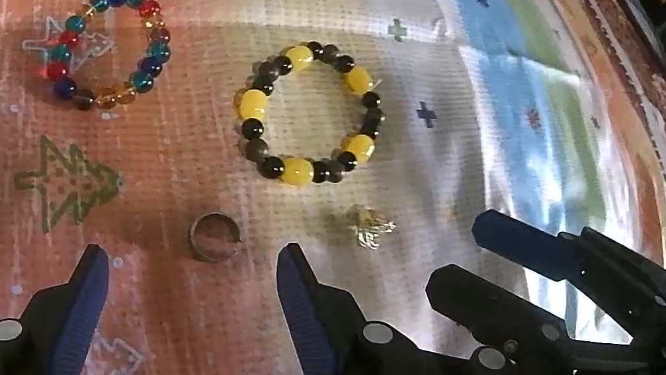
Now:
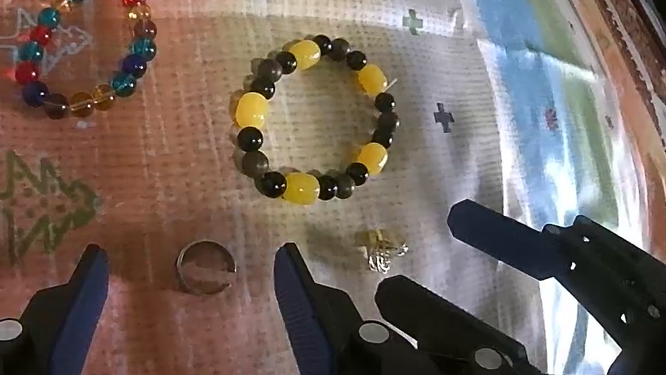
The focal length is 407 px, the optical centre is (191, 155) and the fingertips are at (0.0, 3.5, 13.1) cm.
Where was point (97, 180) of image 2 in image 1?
[119, 163]
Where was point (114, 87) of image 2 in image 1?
[134, 84]
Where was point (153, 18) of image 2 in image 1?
[166, 26]
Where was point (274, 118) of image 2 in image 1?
[272, 112]
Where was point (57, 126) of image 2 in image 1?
[84, 117]
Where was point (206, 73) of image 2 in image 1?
[213, 74]
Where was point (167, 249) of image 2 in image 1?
[180, 222]
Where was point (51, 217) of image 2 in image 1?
[79, 194]
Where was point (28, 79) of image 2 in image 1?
[58, 76]
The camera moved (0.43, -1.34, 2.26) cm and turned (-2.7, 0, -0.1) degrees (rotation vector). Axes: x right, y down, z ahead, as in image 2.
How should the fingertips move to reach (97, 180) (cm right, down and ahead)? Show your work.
Same point in image 1: (119, 163)
Lens distortion: small
Without the rotation = (119, 163) rotated by (2.7, 0, 0.1) degrees = (119, 144)
Disparity in y = 144 - 180 = -36 px
Pixels from centre = 144 - 155 = -11 px
Depth = (focal length · move down - pixels from centre · move ahead) / disparity = (407 · (-1.34) - (-11) · 2.26) / (-36) = (-545.38 - (-24.86)) / (-36) = -520.52 / (-36) = 14.5 cm
Right of the camera = (x - centre x) · depth / focal length = (97 - 191) · 14.5 / 407 = -3.3 cm
Down from the camera = (y - centre y) · depth / focal length = (180 - 155) · 14.5 / 407 = 0.9 cm
From the fingertips = (right, down, depth) - fingertips = (-3.3, 0.9, 14.5) - (0.0, 3.5, 13.1) = (-3.3, -2.6, 1.4) cm
If I closed now, would that point be between the fingertips? no
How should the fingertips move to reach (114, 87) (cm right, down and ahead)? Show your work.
Same point in image 1: (134, 84)
Lens distortion: small
Without the rotation = (134, 84) rotated by (2.7, 0, 0.1) degrees = (134, 64)
Disparity in y = 64 - 87 = -23 px
Pixels from centre = 64 - 155 = -91 px
Depth = (focal length · move down - pixels from centre · move ahead) / disparity = (407 · (-1.34) - (-91) · 2.26) / (-23) = (-545.38 - (-205.66)) / (-23) = -339.72 / (-23) = 14.8 cm
Right of the camera = (x - centre x) · depth / focal length = (114 - 191) · 14.8 / 407 = -2.8 cm
Down from the camera = (y - centre y) · depth / focal length = (87 - 155) · 14.8 / 407 = -2.5 cm
From the fingertips = (right, down, depth) - fingertips = (-2.8, -2.5, 14.8) - (0.0, 3.5, 13.1) = (-2.8, -6.0, 1.7) cm
If I closed now, would that point be between the fingertips? no
